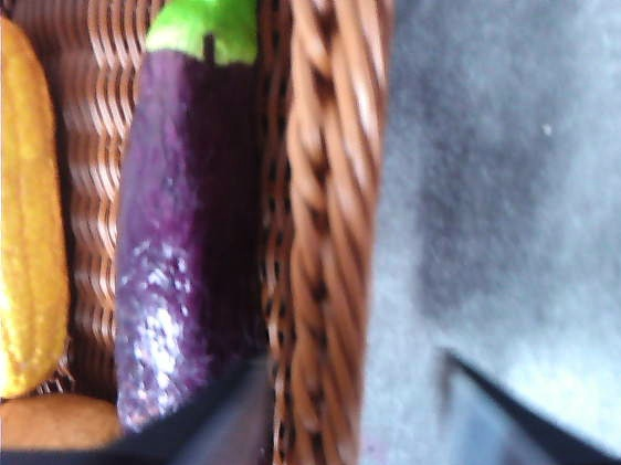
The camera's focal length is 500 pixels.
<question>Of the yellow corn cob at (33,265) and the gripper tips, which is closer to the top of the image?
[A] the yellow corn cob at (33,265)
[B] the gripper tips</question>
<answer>A</answer>
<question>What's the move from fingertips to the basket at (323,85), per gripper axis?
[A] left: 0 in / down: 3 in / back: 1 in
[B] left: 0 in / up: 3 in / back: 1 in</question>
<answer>B</answer>
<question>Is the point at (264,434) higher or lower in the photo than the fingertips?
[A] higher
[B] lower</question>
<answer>B</answer>
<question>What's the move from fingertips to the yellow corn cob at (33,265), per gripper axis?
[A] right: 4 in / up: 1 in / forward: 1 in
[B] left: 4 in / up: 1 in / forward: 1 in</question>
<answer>B</answer>
